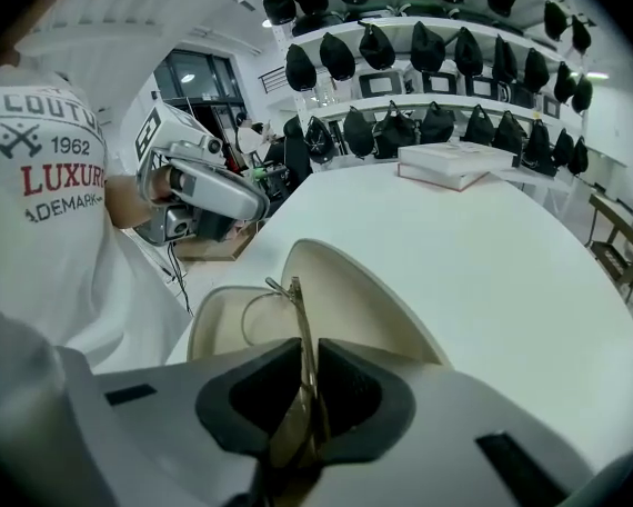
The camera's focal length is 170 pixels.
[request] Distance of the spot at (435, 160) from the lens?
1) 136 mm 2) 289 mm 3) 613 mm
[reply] 2)
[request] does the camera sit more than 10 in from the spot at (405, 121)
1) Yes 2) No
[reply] 1)
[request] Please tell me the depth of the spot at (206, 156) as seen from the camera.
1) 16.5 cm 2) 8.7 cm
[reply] 1)
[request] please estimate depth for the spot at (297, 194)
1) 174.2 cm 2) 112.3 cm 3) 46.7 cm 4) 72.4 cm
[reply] 3)
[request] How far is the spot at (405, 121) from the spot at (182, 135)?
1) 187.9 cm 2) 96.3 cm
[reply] 2)
